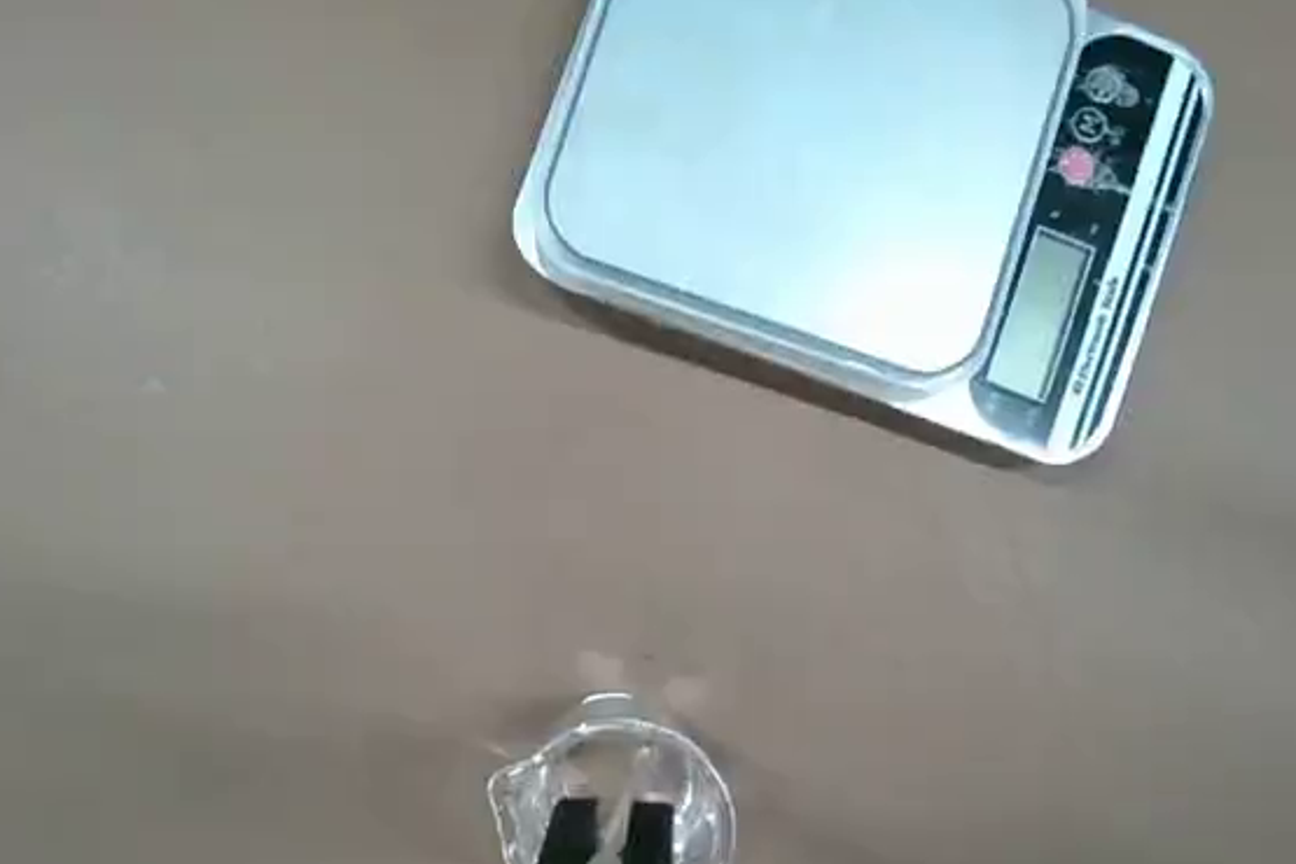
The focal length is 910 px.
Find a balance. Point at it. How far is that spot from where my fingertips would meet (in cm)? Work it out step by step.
Where the fingertips would meet: pixel (616, 851), depth ≈ 15.6 cm
Balance: pixel (813, 171), depth ≈ 27.0 cm
Forward = object depth − fingertip depth = 27.0 − 15.6 = 11.4 cm
Right of the fingertips ≈ 5.3 cm
Down from the fingertips ≈ -16.6 cm
Distance = √(forward² + right² + down²) = √(11.4² + 5.3² + (-16.6)²) = 20.8 cm
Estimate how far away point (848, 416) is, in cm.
30.5
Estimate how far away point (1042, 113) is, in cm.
27.6
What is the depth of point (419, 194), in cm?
29.6
